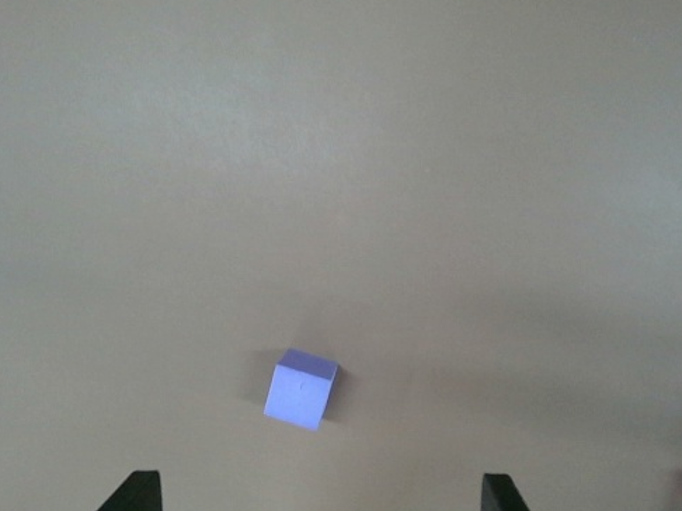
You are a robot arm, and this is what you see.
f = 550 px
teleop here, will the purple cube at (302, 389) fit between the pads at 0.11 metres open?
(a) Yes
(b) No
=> a
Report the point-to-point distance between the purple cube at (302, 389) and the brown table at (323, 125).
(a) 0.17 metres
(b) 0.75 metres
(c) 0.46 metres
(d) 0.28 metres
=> d
